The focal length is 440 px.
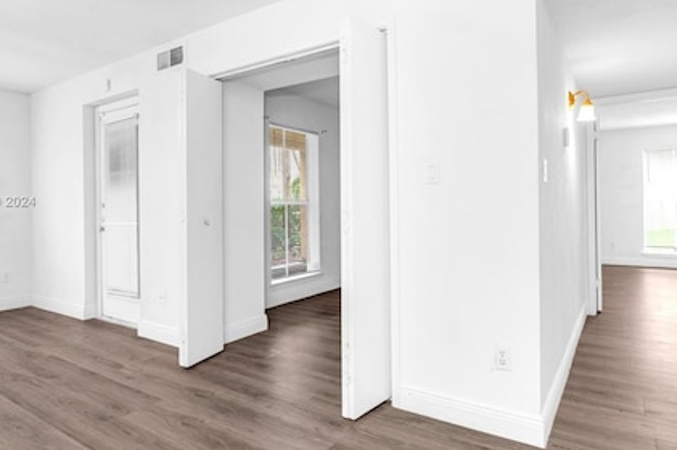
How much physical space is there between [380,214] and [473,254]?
0.58 m

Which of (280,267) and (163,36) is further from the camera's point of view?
(280,267)

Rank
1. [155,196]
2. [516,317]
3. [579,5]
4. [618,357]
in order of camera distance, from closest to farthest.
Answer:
[516,317] < [579,5] < [618,357] < [155,196]

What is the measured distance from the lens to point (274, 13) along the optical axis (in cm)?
305

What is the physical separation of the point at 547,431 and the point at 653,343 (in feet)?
7.09

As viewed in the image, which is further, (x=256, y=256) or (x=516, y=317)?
(x=256, y=256)

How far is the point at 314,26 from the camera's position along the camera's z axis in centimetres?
284

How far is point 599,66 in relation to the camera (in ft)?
12.4

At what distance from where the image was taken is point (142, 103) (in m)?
4.08

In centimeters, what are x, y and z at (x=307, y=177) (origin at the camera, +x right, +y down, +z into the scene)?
(-39, -63, 576)

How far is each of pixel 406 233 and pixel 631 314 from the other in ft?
11.8

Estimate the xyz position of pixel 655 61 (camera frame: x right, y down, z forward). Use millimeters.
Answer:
(2679, -1384, 3633)

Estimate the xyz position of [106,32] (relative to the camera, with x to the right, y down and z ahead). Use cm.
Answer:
(-192, -160, 362)

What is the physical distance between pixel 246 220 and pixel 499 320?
8.18ft

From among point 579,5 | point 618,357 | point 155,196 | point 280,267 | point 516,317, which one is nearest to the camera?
point 516,317

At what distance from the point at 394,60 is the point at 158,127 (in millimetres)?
2426

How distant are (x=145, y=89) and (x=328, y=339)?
284cm

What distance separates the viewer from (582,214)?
441cm

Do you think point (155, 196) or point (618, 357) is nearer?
point (618, 357)

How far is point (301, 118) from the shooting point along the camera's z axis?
5.53 m

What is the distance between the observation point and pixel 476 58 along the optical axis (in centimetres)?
222

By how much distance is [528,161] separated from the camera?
6.95 feet

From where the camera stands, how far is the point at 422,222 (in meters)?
2.45
